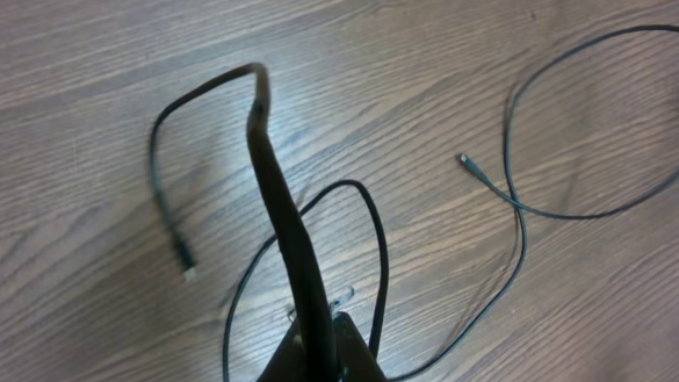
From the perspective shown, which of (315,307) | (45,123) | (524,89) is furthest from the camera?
(524,89)

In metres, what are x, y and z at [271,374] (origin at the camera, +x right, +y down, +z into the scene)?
(-0.011, 0.030, 0.061)

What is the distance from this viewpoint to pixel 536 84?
0.418m

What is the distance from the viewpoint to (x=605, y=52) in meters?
0.445

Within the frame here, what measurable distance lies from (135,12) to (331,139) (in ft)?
0.637

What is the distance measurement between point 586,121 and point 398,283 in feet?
0.957

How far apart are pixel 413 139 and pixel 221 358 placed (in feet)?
0.890

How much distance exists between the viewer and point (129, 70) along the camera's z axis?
30.4 centimetres

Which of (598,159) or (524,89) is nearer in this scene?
(524,89)

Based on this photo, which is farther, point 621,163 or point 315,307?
point 621,163

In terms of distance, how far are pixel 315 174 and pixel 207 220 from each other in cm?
10.4

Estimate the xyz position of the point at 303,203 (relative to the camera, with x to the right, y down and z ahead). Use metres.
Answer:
(-0.033, 0.012, 0.347)

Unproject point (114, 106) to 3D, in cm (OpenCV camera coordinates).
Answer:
(-18.3, -6.9, 30.1)

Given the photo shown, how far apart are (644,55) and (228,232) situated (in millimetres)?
526

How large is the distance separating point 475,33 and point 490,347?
335 mm

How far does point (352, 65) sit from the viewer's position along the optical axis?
0.358 meters

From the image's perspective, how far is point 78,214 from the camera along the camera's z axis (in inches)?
11.59

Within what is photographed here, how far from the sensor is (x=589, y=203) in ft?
1.450

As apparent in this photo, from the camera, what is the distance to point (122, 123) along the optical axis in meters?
0.303

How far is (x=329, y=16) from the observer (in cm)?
35.0

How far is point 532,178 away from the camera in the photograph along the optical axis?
41.8 centimetres

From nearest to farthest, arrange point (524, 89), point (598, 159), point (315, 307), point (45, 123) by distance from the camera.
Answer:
point (315, 307) < point (45, 123) < point (524, 89) < point (598, 159)

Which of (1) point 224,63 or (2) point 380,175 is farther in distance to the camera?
(2) point 380,175
